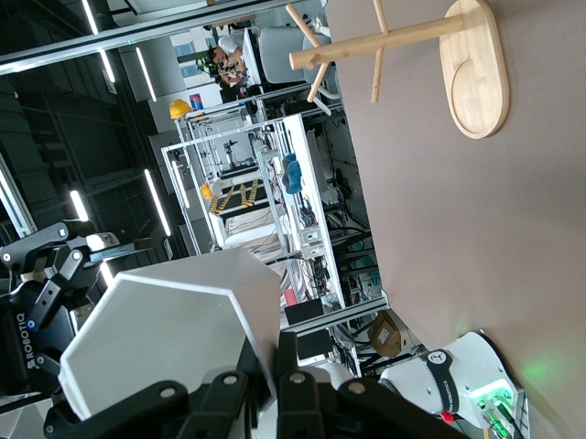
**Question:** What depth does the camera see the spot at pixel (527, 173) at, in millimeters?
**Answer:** 522 mm

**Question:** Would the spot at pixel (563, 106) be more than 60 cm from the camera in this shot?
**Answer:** no

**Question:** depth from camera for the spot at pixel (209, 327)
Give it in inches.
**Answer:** 7.7 in

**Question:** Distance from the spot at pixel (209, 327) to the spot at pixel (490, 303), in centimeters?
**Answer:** 69.4 cm

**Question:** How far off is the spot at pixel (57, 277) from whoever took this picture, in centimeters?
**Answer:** 24.9 cm

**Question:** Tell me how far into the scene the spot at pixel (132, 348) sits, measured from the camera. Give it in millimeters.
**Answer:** 162 mm

